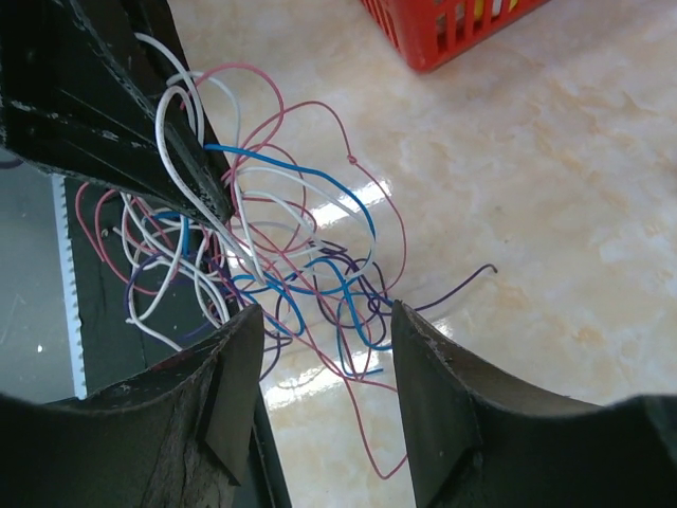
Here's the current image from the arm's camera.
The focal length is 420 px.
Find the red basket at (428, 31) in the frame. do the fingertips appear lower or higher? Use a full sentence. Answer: In the frame, the fingertips appear lower than the red basket at (428, 31).
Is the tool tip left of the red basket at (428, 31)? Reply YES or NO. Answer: YES
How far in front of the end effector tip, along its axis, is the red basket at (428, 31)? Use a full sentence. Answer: The forward distance from the fingertips along the gripper's pointing direction to the red basket at (428, 31) is 204 mm.
